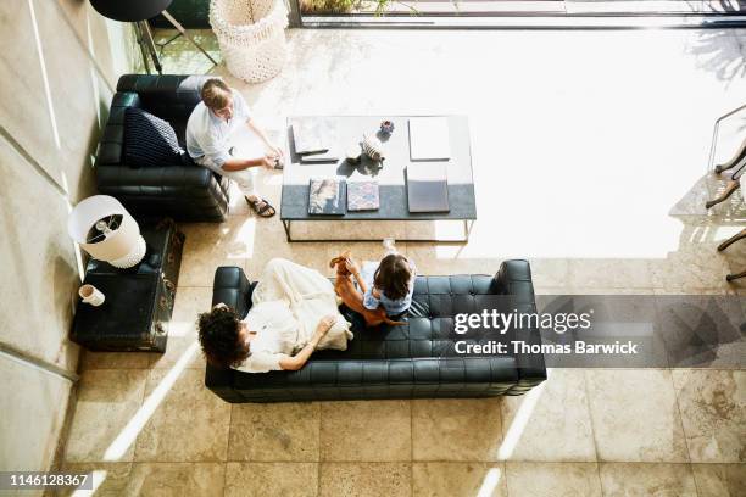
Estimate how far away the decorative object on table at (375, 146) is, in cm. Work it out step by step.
Opposite edges: (373, 135), (373, 160)
Actual span ~ 16.7 cm
Apparent span = 160 - 135 = 25 px
Focal length ~ 510 px
Depth = focal length * actual span / apparent span = 510 * 16.7 / 25 = 340.7 cm
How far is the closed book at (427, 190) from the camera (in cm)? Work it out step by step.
Opposite edges: (427, 161), (427, 213)
Actual span ~ 34.8 cm
Apparent span = 213 - 161 = 52 px
Depth = focal length * actual span / apparent span = 510 * 34.8 / 52 = 341.3 cm
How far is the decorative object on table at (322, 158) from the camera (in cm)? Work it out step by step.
Opposite edges: (300, 159), (339, 157)
Actual span ~ 27.4 cm
Apparent span = sqrt((339 - 300)**2 + (159 - 157)**2) = 39 px
Depth = focal length * actual span / apparent span = 510 * 27.4 / 39 = 358.3 cm
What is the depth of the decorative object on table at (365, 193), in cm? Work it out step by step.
Opposite edges: (346, 195), (380, 195)
Actual span ~ 22.3 cm
Apparent span = 380 - 346 = 34 px
Depth = focal length * actual span / apparent span = 510 * 22.3 / 34 = 334.5 cm
